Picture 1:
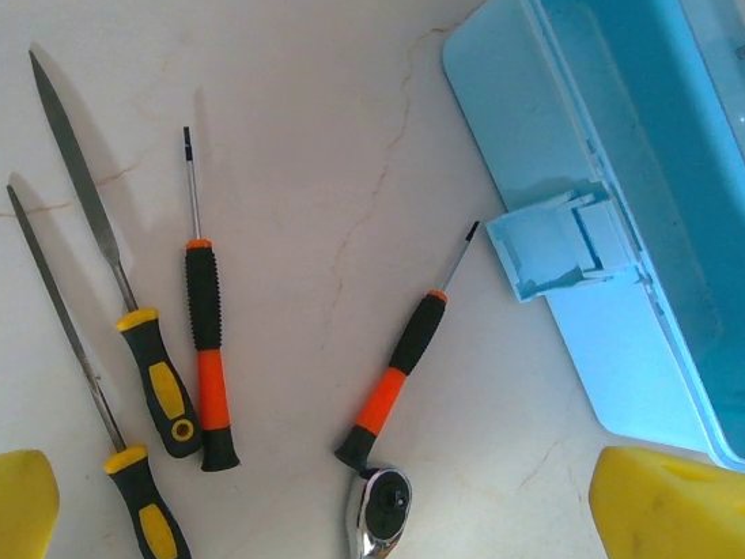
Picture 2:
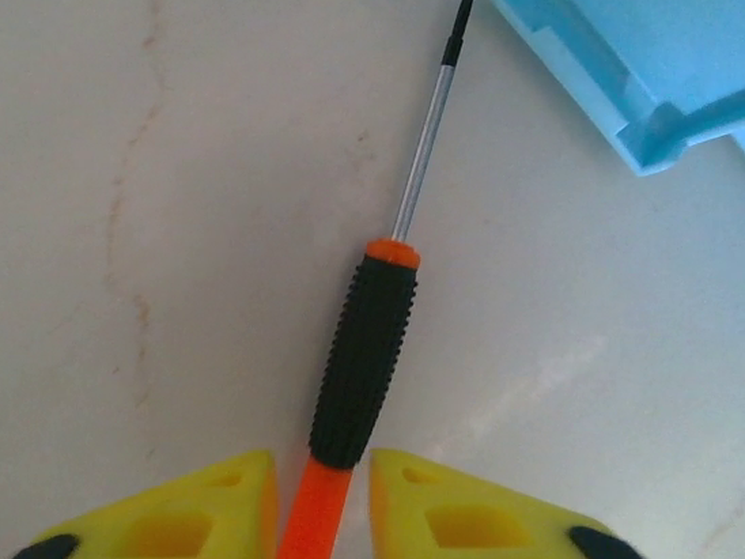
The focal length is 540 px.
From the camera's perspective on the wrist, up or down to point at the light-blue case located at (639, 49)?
Up.

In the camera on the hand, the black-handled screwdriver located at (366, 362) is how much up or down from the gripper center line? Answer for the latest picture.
1.2 cm up.

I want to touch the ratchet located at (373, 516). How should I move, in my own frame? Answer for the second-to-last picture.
2.4 cm right, then 12.2 cm down, then 9.6 cm forward.

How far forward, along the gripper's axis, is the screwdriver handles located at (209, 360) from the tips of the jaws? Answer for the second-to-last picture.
11.4 cm.

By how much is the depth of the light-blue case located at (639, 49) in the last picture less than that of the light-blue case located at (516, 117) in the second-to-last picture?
17.1 cm.

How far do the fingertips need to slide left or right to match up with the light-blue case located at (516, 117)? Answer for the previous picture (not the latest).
9.7 cm right.

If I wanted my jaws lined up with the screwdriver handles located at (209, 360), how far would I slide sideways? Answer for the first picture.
4.5 cm left.

